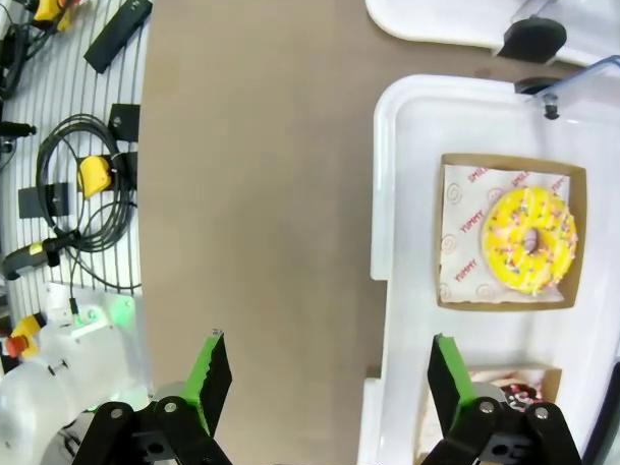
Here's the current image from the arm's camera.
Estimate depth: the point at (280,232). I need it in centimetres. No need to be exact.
approximately 35 cm
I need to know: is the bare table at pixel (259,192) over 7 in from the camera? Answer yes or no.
yes
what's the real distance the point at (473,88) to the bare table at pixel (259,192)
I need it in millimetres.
approximately 221 mm
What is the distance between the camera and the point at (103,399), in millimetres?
approximately 486 mm
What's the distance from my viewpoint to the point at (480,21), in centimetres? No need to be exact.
approximately 28 cm
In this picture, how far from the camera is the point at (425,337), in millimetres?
approximately 330 mm
